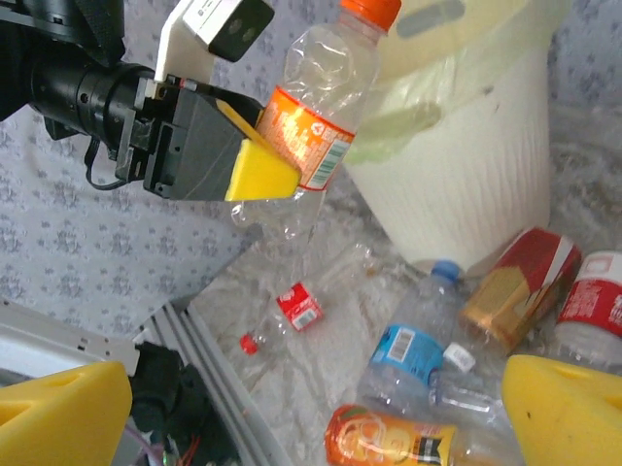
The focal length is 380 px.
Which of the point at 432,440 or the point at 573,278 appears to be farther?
the point at 573,278

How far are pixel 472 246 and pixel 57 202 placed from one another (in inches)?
25.87

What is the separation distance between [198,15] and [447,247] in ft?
1.21

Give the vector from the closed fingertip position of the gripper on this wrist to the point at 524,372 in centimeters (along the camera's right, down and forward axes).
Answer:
(4.7, -0.4, -0.9)

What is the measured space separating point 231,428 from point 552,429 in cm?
52.1

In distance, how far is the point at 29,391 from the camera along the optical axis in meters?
0.07

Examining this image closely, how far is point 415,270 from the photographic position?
55.3cm

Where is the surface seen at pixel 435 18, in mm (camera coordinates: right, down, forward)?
(158, -276, 482)

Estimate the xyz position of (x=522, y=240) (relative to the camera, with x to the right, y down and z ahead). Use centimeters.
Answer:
(23.7, 0.8, 42.5)

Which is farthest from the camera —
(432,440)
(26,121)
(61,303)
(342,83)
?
(61,303)

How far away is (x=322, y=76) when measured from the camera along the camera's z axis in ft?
0.65

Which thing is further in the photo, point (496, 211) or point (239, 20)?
point (496, 211)

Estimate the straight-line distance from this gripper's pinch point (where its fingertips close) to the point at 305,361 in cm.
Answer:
46.2

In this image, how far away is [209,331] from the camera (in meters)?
0.68

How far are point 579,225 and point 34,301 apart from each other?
86.6 cm

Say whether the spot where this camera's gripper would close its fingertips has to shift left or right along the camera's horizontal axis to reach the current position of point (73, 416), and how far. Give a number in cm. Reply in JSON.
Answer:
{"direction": "left", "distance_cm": 4.8}

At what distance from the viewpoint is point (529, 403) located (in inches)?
3.28

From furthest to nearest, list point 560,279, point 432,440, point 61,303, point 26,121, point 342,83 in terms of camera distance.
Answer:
point 61,303
point 26,121
point 560,279
point 432,440
point 342,83

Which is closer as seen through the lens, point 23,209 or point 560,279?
point 560,279

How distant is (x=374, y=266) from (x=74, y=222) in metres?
0.53

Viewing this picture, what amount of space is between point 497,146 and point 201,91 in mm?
272

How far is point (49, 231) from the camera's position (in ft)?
2.12

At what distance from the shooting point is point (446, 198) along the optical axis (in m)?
0.40

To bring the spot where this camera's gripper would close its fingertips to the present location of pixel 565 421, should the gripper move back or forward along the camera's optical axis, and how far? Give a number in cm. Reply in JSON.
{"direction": "back", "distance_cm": 2.1}

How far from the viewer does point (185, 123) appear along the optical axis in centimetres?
20.1

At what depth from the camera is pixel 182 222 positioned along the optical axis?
77.1 centimetres

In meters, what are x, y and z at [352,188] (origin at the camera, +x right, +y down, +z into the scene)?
(0.081, -0.091, 0.773)
